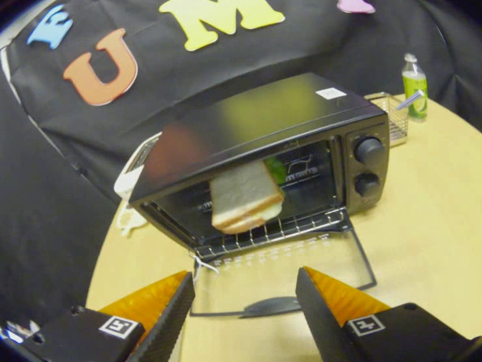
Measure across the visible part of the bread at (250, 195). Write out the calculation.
Physical size ≈ 9.6 cm
Endpoints: (212, 210), (277, 185)
Size in pixels = √((277 − 212)² + (210 − 185)²) = 70 px
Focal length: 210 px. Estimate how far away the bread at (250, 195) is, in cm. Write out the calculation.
Distance from the camera = focal length × physical size / size in pixels = 210 × 9.6 / 70 = 28.8 cm
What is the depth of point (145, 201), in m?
0.231
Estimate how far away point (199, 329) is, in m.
0.253
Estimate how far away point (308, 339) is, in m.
0.195
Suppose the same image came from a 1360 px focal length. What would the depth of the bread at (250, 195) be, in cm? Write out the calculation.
Distance from the camera = focal length × physical size / size in pixels = 1360 × 9.6 / 70 = 186.5 cm
